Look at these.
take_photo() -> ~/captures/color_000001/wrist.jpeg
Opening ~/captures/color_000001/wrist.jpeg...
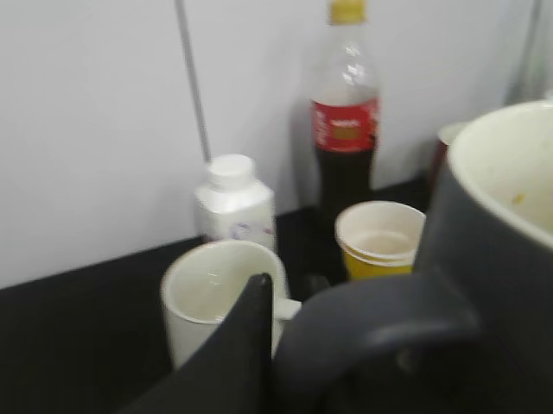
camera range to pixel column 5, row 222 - 44.2 cm
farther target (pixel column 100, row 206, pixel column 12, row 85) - pixel column 100, row 206
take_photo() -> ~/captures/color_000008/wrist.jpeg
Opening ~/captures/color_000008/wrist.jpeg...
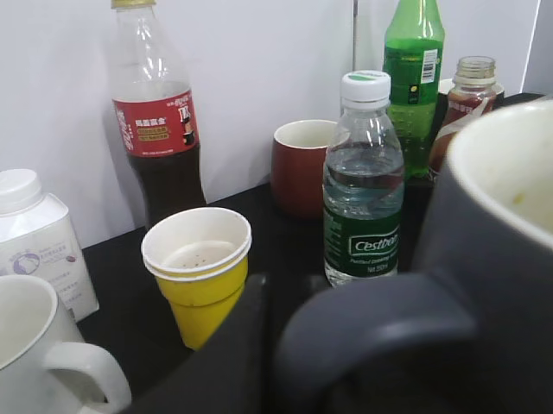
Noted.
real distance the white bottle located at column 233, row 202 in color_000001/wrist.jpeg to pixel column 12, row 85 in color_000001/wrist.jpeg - 22.4 cm
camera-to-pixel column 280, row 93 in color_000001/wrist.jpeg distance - 49.1 cm
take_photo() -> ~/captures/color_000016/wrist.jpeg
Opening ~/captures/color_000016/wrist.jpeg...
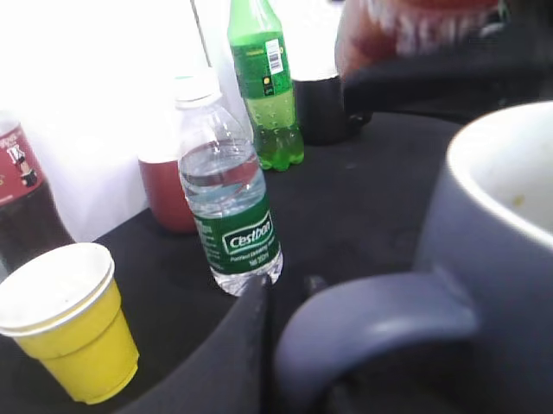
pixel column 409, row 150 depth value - 47.9 cm
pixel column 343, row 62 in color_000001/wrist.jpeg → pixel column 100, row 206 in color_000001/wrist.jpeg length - 30.7 cm
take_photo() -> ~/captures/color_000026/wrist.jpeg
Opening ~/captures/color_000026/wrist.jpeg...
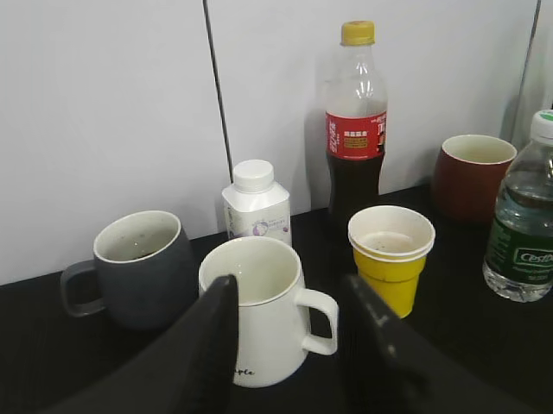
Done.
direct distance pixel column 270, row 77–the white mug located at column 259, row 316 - 25.2 cm
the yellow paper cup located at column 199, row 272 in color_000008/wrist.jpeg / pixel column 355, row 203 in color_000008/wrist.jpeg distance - 11.3 cm
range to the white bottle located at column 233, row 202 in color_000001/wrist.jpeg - 42.2 cm
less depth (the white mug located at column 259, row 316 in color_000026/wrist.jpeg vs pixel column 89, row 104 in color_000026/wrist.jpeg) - the white mug located at column 259, row 316 in color_000026/wrist.jpeg
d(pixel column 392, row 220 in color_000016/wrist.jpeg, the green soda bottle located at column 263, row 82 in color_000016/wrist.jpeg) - 19.6 cm
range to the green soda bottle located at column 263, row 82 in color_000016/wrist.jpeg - 44.6 cm
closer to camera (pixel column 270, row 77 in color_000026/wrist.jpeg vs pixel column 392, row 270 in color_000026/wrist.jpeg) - pixel column 392, row 270 in color_000026/wrist.jpeg
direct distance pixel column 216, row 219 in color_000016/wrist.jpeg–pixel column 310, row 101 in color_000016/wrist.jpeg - 27.1 cm
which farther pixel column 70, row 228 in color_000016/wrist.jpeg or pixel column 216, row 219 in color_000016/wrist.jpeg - pixel column 70, row 228 in color_000016/wrist.jpeg
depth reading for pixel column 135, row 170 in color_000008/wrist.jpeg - 34.3 cm
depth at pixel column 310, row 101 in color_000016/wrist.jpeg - 51.1 cm
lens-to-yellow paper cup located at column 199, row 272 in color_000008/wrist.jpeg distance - 24.6 cm
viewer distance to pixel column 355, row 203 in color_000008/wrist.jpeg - 28.6 cm
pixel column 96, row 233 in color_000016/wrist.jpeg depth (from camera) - 44.3 cm
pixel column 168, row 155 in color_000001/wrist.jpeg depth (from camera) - 47.3 cm
